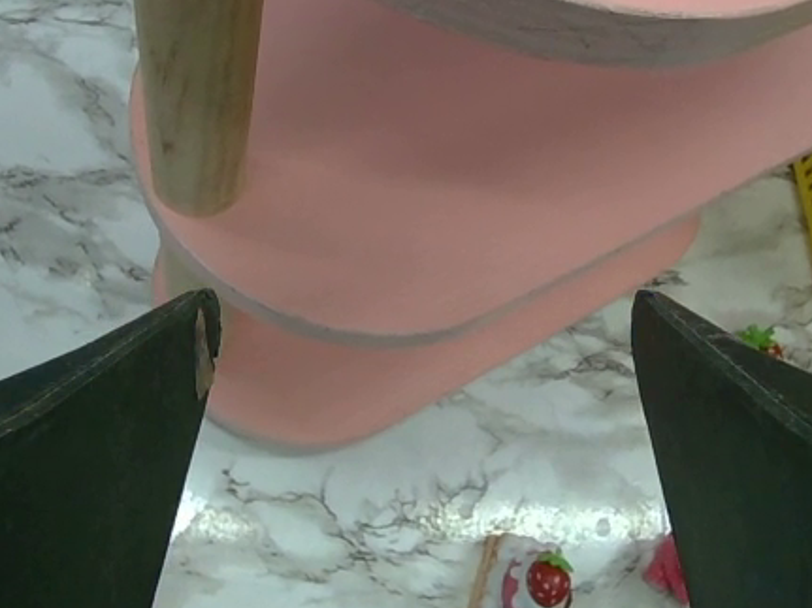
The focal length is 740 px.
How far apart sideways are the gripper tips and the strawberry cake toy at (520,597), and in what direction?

3.9 cm to the right

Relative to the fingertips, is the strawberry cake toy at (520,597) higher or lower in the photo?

lower

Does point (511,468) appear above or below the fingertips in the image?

below

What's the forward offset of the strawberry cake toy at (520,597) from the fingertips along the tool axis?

0.5 cm

